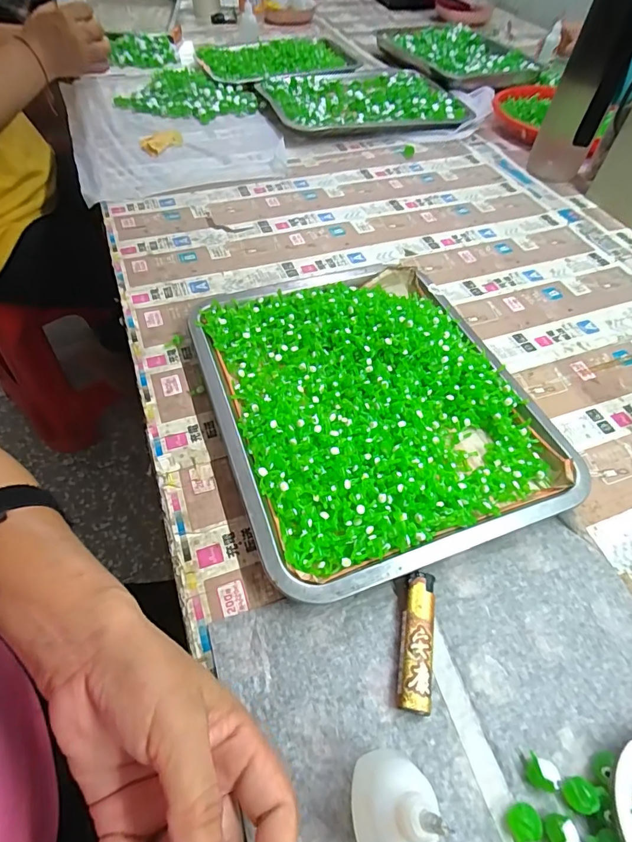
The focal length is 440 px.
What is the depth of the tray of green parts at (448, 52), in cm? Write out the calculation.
Endpoints: (377, 33), (540, 70)
Actual size ≈ 36.2 cm
Size in pixels = √((540 - 377)² + (70 - 33)²) = 167 px
Distance from the camera = focal length · actual size / size in pixels = 440 · 36.2 / 167 = 95.4 cm
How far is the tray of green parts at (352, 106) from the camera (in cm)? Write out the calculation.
Endpoints: (271, 109), (459, 99)
Actual size ≈ 34.9 cm
Size in pixels = √((459 - 271)² + (109 - 99)²) = 188 px
Distance from the camera = focal length · actual size / size in pixels = 440 · 34.9 / 188 = 81.7 cm
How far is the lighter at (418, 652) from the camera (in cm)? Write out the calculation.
Endpoints: (419, 572), (413, 712)
Actual size ≈ 8.9 cm
Size in pixels = √((419 - 413)² + (712 - 572)²) = 140 px
Distance from the camera = focal length · actual size / size in pixels = 440 · 8.9 / 140 = 28.0 cm
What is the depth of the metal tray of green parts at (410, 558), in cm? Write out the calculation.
Endpoints: (261, 564), (576, 450)
Actual size ≈ 29.3 cm
Size in pixels = √((576 - 261)² + (564 - 450)²) = 335 px
Distance from the camera = focal length · actual size / size in pixels = 440 · 29.3 / 335 = 38.5 cm
